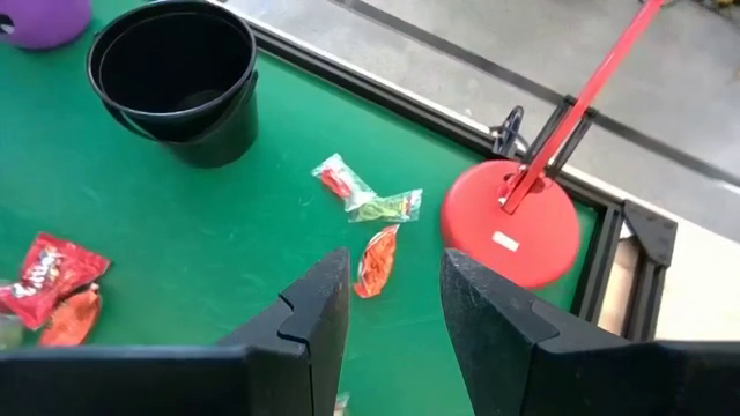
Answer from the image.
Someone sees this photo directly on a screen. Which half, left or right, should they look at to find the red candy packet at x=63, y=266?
left

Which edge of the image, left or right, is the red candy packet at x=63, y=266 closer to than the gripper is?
left

